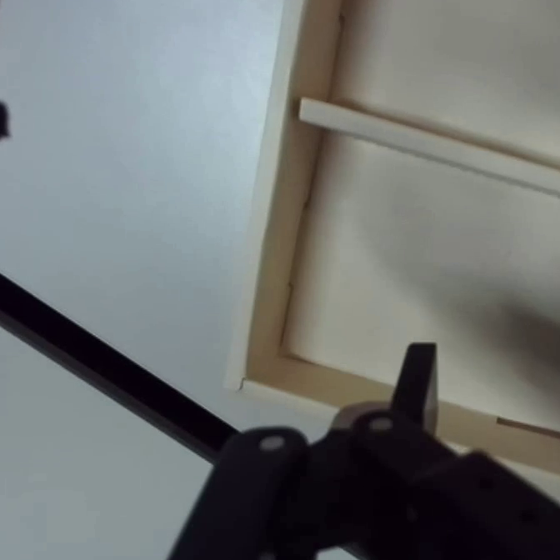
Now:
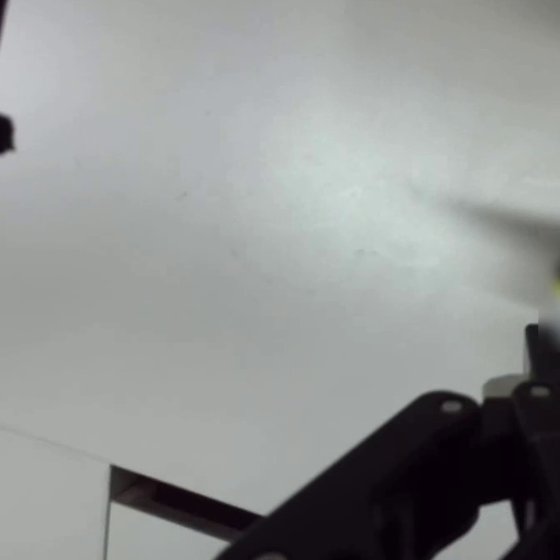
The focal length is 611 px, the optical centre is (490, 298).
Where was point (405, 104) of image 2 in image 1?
out of view
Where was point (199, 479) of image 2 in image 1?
out of view
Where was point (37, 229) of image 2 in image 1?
out of view
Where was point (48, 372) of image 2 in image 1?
out of view
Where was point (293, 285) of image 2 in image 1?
out of view
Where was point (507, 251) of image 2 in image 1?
out of view
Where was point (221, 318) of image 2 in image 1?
out of view
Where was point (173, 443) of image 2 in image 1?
out of view
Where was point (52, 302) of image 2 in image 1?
out of view
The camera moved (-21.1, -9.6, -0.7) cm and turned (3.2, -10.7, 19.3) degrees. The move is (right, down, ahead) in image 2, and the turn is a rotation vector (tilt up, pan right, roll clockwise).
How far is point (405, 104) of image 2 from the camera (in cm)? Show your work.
Same point in image 1: out of view, so can't triangulate
Depth ≈ 21.6 cm
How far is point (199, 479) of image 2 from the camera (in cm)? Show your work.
Same point in image 1: out of view, so can't triangulate
Depth ≈ 27.4 cm
